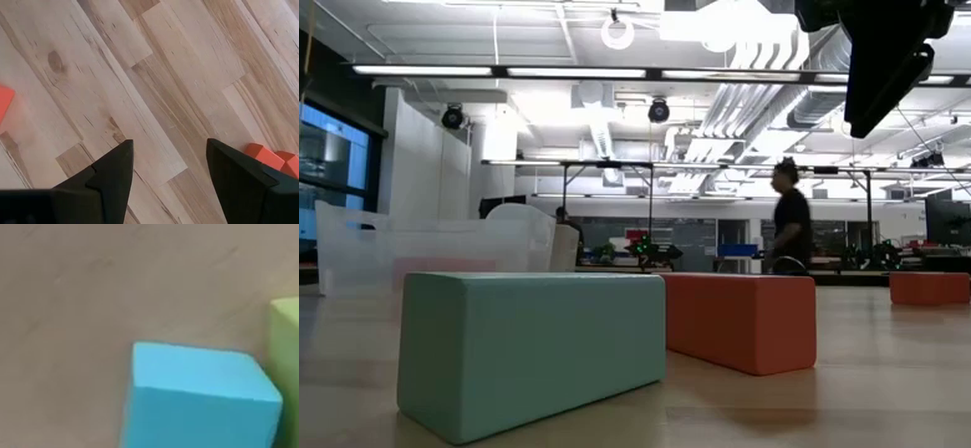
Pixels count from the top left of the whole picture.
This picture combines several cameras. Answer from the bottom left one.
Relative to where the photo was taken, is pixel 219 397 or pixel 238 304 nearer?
pixel 219 397

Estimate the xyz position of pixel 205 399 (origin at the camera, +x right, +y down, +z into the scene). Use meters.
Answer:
(0.011, 0.012, 0.091)

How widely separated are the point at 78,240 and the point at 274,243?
46 mm

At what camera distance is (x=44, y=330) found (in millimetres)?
119

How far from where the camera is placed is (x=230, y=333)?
0.396 feet

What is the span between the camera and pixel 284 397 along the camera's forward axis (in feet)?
0.357

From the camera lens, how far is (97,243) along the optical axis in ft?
0.374

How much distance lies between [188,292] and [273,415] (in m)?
0.039

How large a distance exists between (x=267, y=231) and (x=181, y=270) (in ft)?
0.070

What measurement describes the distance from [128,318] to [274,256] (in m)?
0.037

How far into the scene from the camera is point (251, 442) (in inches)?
3.69

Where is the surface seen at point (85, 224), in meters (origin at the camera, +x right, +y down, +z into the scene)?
(-0.015, -0.025, 0.113)

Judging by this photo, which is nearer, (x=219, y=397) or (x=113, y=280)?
(x=219, y=397)

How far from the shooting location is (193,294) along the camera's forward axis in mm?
118

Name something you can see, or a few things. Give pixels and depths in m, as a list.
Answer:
- cyan cube (198, 433): 0.093 m

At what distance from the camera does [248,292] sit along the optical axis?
0.388 feet

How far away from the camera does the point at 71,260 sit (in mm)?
115

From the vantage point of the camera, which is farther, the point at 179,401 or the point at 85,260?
the point at 85,260
